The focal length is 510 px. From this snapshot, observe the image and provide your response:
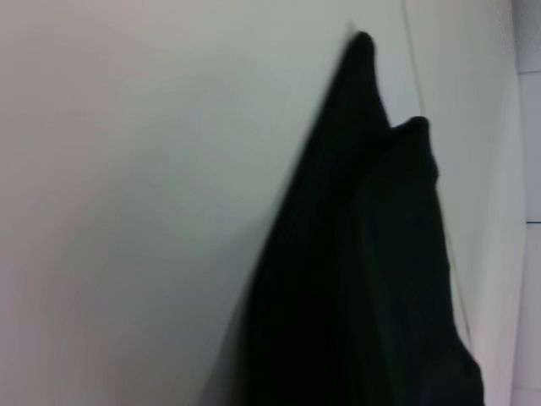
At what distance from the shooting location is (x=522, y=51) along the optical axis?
85.7 cm

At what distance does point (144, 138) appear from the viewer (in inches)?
5.10

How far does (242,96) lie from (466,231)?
408 millimetres

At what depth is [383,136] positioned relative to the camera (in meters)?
0.265

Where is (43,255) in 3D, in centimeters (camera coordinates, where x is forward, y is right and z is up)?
(10.5, -4.5, -1.0)

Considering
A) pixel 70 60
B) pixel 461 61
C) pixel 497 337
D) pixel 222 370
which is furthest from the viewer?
pixel 497 337

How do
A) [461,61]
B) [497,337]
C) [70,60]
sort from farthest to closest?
[497,337] → [461,61] → [70,60]

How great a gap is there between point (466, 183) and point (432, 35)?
7.08 inches

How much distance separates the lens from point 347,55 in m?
0.244

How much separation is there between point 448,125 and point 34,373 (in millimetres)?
403

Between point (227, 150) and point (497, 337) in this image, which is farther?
point (497, 337)

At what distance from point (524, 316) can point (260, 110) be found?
98.6cm

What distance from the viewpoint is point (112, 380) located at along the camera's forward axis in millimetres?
120

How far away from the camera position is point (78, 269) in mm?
112

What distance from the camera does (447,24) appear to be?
424 mm

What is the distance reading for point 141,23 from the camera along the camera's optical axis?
0.421 ft

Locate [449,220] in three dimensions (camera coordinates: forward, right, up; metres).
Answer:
(0.447, 0.159, -0.012)

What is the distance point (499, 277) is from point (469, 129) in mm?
304

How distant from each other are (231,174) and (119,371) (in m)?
0.068

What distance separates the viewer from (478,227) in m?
0.574

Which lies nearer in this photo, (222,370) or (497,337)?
(222,370)

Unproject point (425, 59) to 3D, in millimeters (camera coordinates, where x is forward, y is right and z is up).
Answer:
(367, 114, 104)
